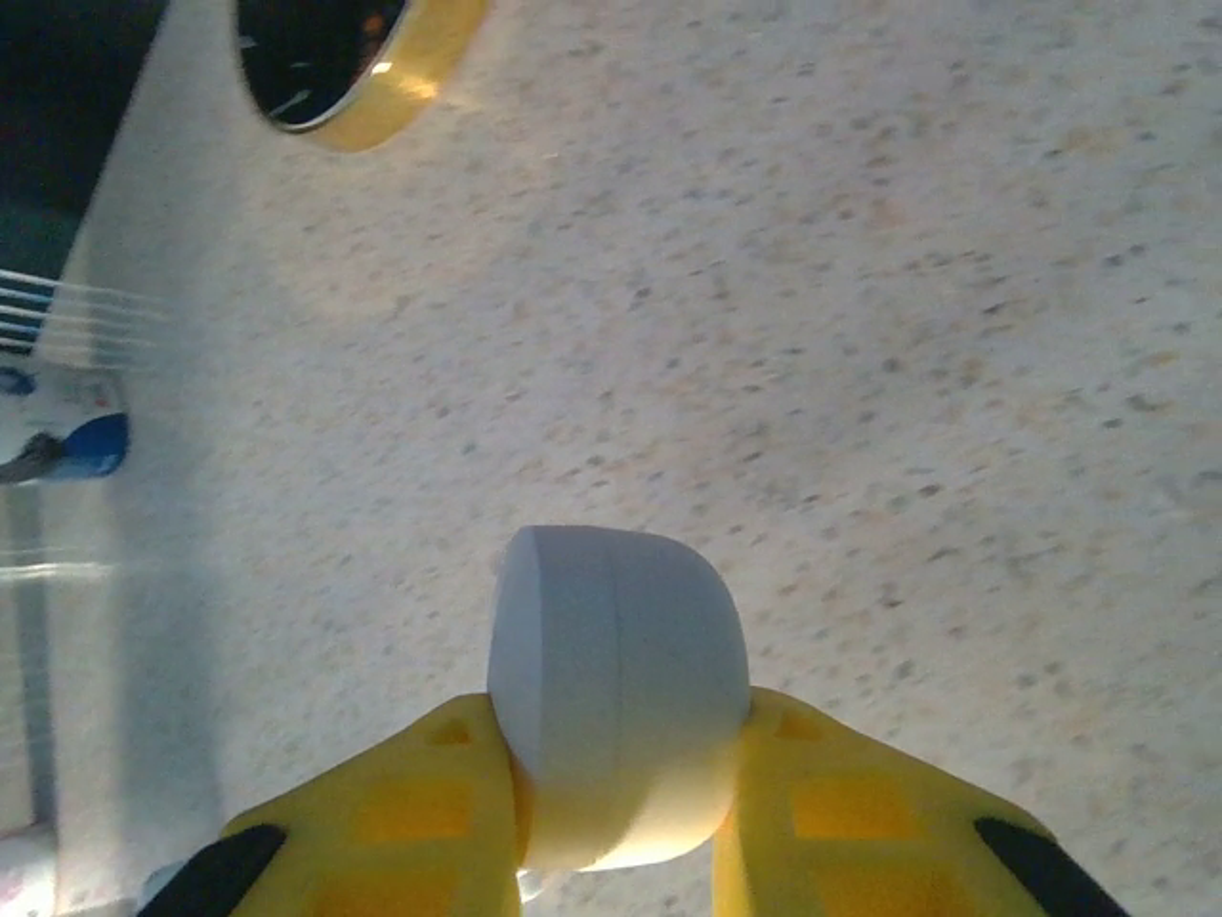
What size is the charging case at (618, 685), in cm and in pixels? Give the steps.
Real span ≈ 3.7 cm
Edge pixels: (618, 530), (618, 866)
Span in the image = 866 − 530 = 336 px
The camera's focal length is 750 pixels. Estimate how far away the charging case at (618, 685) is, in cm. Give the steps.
Distance from the camera = focal length × real span ÷ span in the image = 750 × 3.7 ÷ 336 = 8.3 cm
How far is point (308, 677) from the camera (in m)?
0.284
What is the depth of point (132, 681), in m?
0.410
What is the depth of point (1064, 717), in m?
0.122
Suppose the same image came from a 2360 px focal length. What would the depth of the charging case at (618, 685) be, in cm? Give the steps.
Distance from the camera = focal length × real span ÷ span in the image = 2360 × 3.7 ÷ 336 = 26.0 cm
